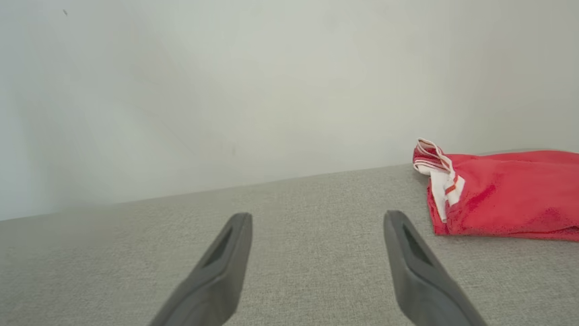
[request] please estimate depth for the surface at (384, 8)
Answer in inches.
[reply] 19.2 in.
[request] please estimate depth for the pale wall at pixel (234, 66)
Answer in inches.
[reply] 20.9 in.
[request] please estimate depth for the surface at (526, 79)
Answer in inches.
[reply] 19.6 in.
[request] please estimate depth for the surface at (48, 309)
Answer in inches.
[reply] 10.0 in.
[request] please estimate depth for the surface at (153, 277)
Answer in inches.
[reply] 10.6 in.
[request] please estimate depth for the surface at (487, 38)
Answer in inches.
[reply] 19.1 in.
